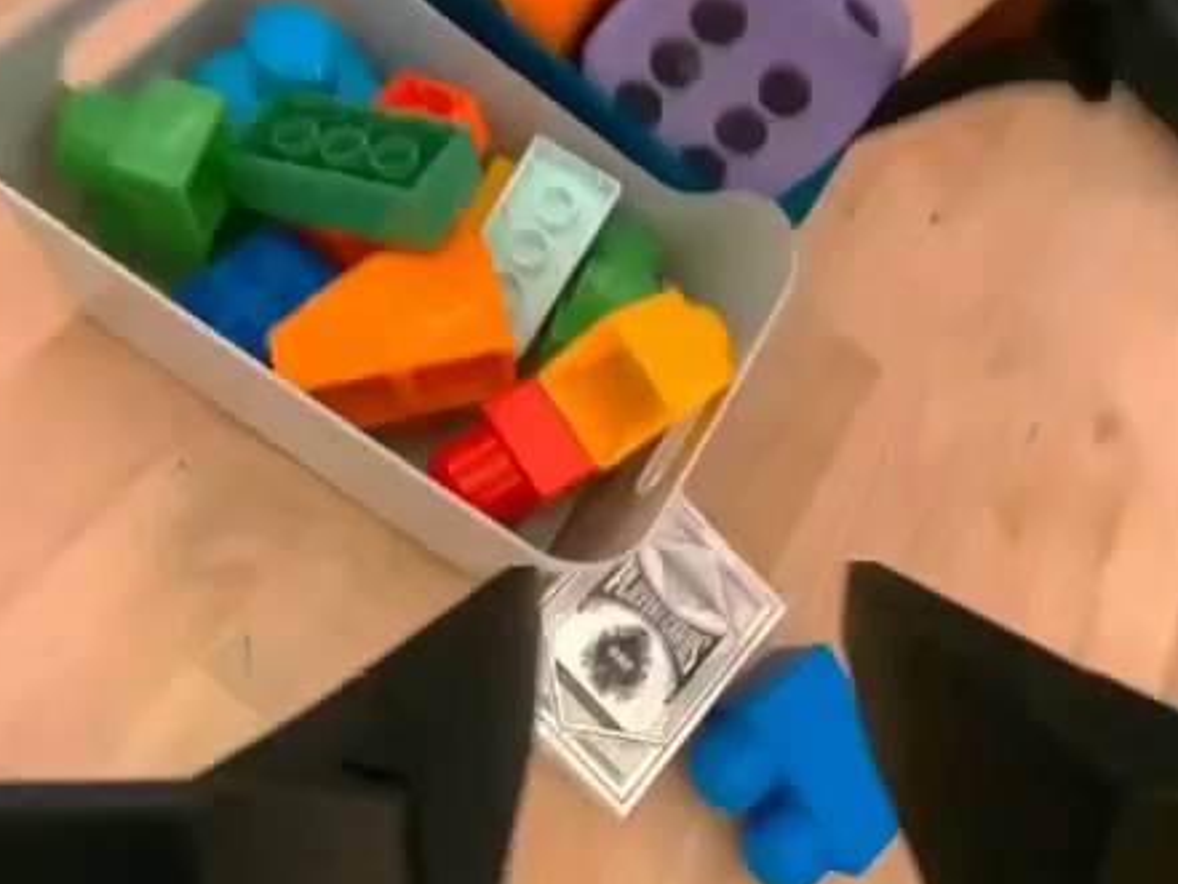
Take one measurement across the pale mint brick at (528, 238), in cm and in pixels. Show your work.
True size ≈ 3.0 cm
Edge pixels: (492, 216), (574, 267)
Apparent size = sqrt((574 - 492)^2 + (267 - 216)^2) = 97 px
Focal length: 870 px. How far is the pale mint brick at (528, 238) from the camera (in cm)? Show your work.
Depth = focal length * true size / apparent size = 870 * 3.0 / 97 = 26.9 cm
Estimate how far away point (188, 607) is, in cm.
25.0
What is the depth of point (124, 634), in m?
0.24
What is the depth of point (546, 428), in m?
0.23
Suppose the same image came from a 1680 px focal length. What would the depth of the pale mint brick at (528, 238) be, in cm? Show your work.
Depth = focal length * true size / apparent size = 1680 * 3.0 / 97 = 52.0 cm
